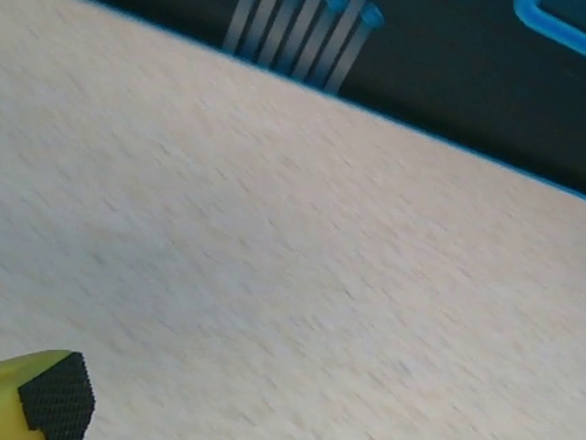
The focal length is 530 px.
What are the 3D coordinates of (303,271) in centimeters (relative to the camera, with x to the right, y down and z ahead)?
(0.8, 3.6, 38.7)

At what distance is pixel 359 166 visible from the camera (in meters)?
0.481

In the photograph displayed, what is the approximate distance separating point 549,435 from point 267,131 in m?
0.324

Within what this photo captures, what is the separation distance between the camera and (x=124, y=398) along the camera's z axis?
294 millimetres

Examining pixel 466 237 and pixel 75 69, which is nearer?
pixel 75 69

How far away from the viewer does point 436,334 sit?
0.398 metres

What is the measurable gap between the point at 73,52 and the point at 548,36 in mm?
427

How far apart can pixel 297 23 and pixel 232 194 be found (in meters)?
0.197

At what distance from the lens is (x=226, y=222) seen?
15.25 inches

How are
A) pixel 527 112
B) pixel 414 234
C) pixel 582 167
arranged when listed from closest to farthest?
pixel 414 234
pixel 527 112
pixel 582 167

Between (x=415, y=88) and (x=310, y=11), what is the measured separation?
0.449 ft

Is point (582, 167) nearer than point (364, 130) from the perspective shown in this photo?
No

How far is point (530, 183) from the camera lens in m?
0.576

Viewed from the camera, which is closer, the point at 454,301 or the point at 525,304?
the point at 454,301

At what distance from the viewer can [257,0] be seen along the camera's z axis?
48.3 cm

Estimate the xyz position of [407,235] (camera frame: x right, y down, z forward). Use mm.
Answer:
(98, 13, 449)

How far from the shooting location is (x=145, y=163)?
392mm

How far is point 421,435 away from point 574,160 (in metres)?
0.412

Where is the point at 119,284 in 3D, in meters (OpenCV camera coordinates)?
(-0.103, 0.038, 0.330)

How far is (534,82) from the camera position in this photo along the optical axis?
522mm

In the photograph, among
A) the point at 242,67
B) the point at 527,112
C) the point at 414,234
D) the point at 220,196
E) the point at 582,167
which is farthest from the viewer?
the point at 582,167

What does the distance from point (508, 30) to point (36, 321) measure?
0.454m

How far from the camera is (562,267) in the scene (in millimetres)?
506
